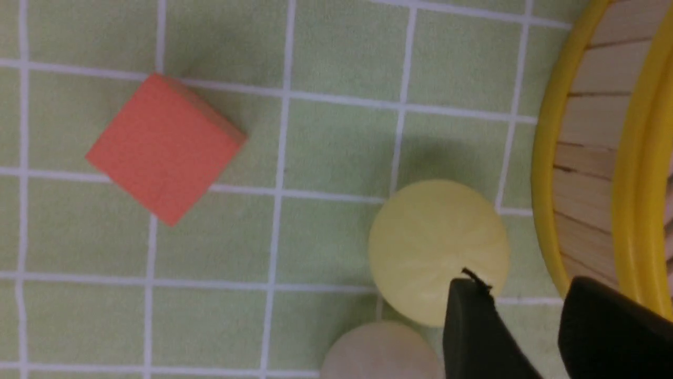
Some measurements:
In camera coordinates, the basket wall at (583, 132) has a depth of 177 mm.
In camera coordinates, the point at (591, 49) has a depth of 183 mm.
In camera coordinates, the point at (559, 348) has a depth of 112 mm.
In camera coordinates, the point at (179, 149) has a depth of 154 mm.
